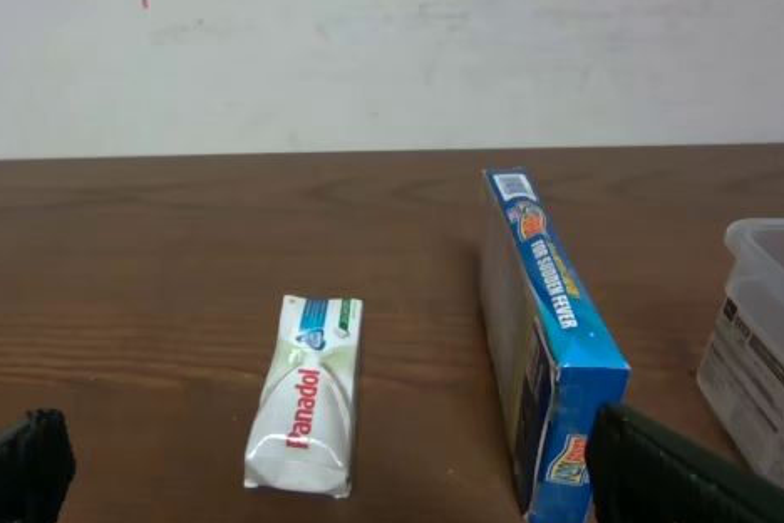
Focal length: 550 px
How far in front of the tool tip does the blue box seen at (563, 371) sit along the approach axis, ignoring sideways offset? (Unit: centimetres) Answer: 8.2 cm
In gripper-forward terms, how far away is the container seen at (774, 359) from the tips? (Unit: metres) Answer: 0.119 m
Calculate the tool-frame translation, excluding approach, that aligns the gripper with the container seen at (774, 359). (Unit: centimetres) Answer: 20.2 cm right / 7.9 cm down
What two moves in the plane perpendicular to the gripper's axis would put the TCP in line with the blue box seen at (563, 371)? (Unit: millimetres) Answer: 89 mm right / 54 mm down
